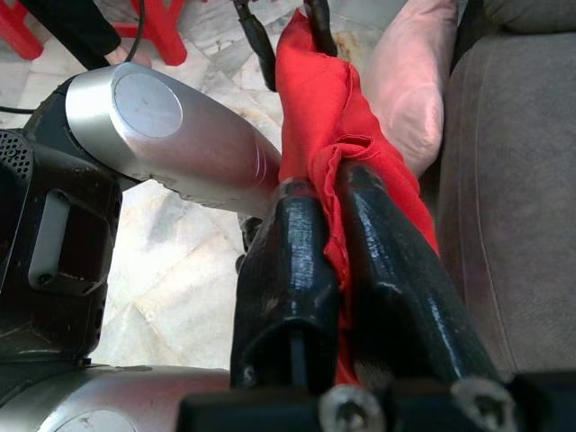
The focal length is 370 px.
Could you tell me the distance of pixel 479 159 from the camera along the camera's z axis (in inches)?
17.29

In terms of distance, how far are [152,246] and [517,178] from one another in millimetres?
958

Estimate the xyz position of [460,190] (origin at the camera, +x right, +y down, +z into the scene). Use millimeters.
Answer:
(212, -26, 451)

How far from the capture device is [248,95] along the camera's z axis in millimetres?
1212

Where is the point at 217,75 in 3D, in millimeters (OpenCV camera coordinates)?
(-247, -474, 1275)

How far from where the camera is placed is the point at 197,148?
285 millimetres

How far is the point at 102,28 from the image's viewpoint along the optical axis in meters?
0.984

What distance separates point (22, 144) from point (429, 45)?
589 millimetres

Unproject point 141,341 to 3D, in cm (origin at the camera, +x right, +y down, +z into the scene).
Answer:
(-38.4, 34.1, 95.7)

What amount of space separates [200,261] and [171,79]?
0.805m

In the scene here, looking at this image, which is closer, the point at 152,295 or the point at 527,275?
the point at 527,275

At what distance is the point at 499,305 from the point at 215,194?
30.1 centimetres

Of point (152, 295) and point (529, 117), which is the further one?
point (152, 295)

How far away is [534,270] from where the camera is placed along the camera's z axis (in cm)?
35.6

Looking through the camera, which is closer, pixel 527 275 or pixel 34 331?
pixel 34 331

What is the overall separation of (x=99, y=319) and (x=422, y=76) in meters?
0.535

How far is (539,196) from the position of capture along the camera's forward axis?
14.85 inches

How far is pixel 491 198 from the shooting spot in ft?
1.339

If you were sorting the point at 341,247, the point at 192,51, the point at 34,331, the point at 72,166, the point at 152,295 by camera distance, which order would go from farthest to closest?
the point at 192,51, the point at 152,295, the point at 72,166, the point at 34,331, the point at 341,247

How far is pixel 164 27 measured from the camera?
114.6 cm

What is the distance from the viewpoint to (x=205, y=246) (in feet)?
3.449

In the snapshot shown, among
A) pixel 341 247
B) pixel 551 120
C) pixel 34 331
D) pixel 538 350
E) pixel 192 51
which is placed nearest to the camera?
pixel 341 247

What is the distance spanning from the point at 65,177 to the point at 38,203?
0.024m
